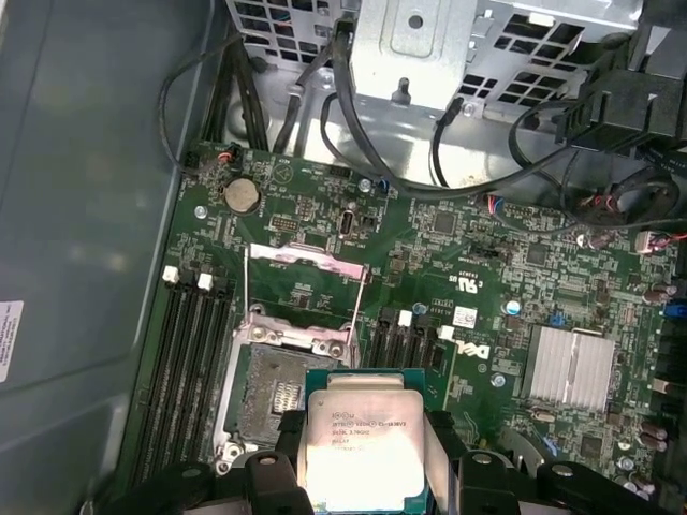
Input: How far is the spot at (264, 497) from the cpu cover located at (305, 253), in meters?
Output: Looks like 0.174 meters.
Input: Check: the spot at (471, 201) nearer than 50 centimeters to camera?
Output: yes
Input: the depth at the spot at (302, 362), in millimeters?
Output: Approximately 247 millimeters.
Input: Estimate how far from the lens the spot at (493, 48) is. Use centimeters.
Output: 21.6 centimeters from the camera.
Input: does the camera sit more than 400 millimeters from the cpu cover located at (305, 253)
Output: no
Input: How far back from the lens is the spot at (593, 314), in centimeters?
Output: Estimated at 25.3 centimeters.
